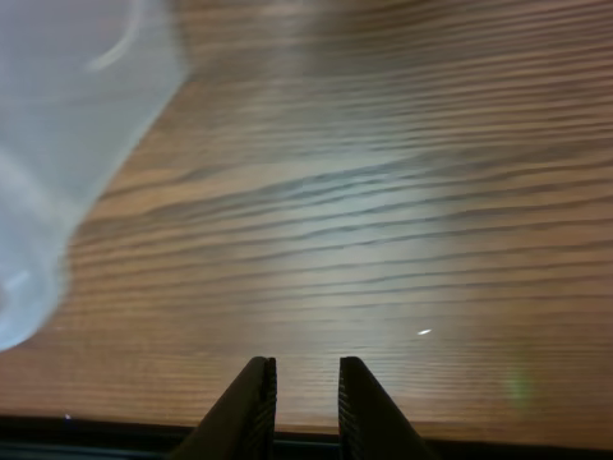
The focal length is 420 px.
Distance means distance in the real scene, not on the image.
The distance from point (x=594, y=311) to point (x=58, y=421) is thirty-six centimetres.
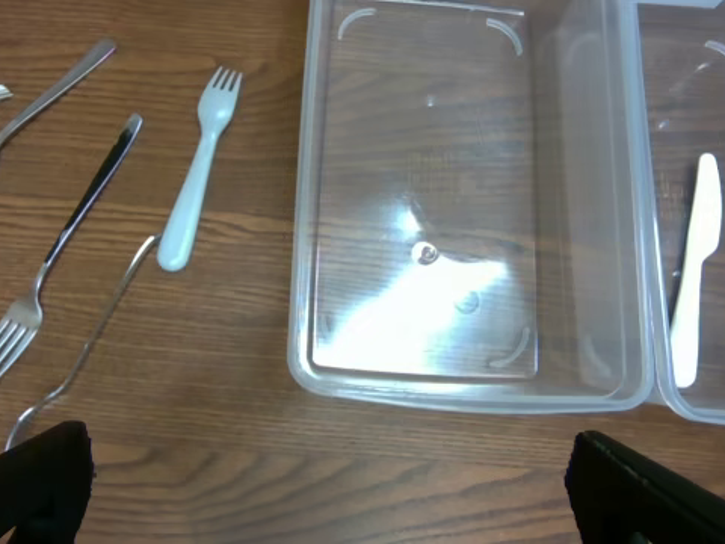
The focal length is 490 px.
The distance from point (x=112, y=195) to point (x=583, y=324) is thirty-five centimetres.
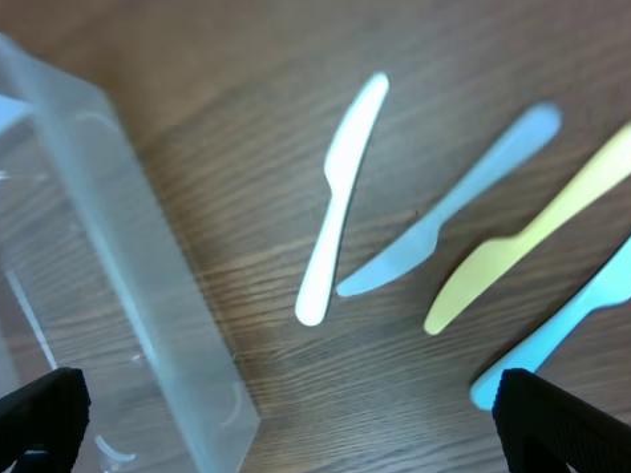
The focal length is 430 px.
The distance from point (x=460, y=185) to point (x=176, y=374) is twenty-one centimetres.
